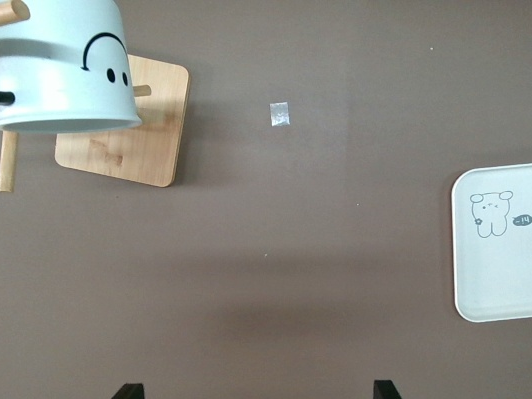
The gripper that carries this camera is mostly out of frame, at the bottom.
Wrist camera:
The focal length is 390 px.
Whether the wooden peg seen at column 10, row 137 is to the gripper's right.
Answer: no
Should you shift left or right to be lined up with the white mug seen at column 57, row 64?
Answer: Going by the photo, left.
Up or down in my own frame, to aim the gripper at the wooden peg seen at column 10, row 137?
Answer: You'd move up.
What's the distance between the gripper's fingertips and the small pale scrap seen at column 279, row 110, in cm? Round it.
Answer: It's 43 centimeters.
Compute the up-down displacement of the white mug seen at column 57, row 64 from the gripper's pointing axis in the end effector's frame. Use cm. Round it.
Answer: 17 centimeters up in the wrist view.
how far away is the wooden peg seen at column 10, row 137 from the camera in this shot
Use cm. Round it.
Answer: About 29 centimeters from the camera.
